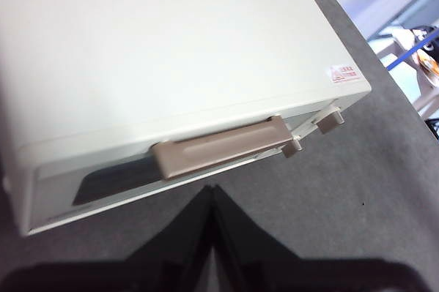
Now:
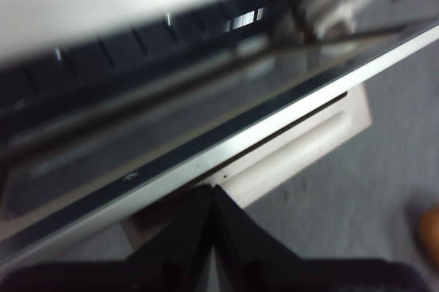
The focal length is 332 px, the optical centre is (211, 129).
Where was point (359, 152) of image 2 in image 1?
[300, 237]
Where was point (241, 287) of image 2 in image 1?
on the gripper
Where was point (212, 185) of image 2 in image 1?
on the gripper
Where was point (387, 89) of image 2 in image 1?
[320, 193]
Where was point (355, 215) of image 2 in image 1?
hidden
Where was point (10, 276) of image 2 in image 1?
on the gripper
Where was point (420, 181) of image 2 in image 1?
hidden
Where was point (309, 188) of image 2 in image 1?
hidden
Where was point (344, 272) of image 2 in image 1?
on the gripper
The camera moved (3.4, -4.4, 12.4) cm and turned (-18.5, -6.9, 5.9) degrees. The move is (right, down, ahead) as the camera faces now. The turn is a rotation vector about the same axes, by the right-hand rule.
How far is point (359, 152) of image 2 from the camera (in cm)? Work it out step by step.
Match in image 1: (300, 237)
Lens distortion: small
Without the rotation = (300, 237) rotated by (18.5, 6.9, -5.9) degrees = (345, 117)
Disparity in y = 117 - 152 = -35 px
Pixels from centre = 117 - 129 = -12 px
Depth = (focal length × move down - pixels from centre × move ahead) / disparity = (332 × (-4.4) - (-12) × 12.4) / (-35) = (-1460.8 - (-148.8)) / (-35) = -1312 / (-35) = 37.5 cm
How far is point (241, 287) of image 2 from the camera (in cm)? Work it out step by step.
Match in image 1: it moves with the camera, so can't triangulate
Depth ≈ 7.3 cm
